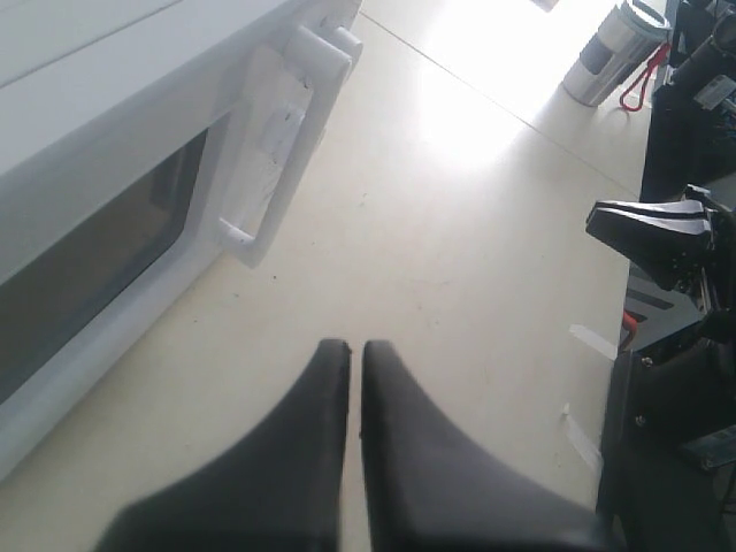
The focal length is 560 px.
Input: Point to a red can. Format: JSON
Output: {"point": null}
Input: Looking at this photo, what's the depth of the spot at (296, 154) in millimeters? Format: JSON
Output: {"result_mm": 348}
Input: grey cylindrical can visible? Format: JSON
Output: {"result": true}
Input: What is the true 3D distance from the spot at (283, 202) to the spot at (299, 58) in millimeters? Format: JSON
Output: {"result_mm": 107}
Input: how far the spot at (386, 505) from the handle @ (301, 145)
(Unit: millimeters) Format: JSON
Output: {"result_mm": 293}
